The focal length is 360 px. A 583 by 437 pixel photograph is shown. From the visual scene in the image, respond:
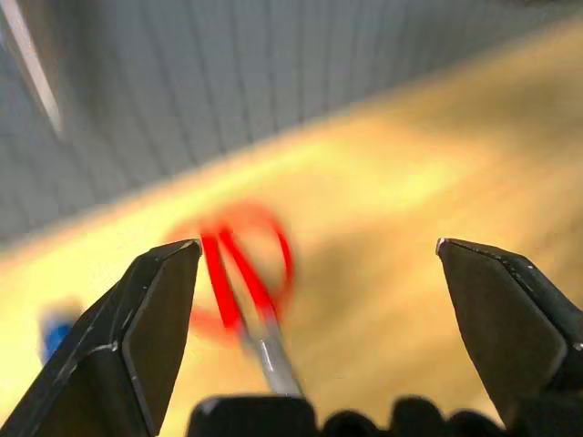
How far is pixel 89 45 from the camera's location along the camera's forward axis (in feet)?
0.623

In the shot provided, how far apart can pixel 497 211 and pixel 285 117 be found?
18.0cm

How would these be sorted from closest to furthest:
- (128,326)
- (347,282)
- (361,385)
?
(128,326), (361,385), (347,282)

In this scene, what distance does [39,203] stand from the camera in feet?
0.816

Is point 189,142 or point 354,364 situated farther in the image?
point 189,142

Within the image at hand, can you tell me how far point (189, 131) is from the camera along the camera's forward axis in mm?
261

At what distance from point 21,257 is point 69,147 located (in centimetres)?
10.2

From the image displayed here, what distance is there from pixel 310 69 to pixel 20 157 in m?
0.203

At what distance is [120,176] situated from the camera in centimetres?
26.2

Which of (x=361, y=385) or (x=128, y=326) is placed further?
(x=361, y=385)

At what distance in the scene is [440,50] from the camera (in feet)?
1.065

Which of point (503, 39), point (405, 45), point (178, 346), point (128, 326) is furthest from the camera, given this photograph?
point (503, 39)

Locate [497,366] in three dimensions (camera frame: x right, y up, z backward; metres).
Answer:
(0.045, -0.032, -0.078)

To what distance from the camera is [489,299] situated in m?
0.082

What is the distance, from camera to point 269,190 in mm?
288

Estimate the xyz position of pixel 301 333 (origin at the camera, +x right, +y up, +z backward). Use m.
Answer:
(0.006, -0.070, -0.224)

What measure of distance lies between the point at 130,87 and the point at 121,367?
0.201 meters

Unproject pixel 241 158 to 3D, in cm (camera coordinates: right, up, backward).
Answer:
(-4.1, 5.3, -30.4)

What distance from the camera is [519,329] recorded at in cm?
7.1

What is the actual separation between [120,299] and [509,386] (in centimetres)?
8.1

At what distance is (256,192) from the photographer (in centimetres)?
28.8

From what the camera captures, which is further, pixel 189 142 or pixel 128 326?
pixel 189 142
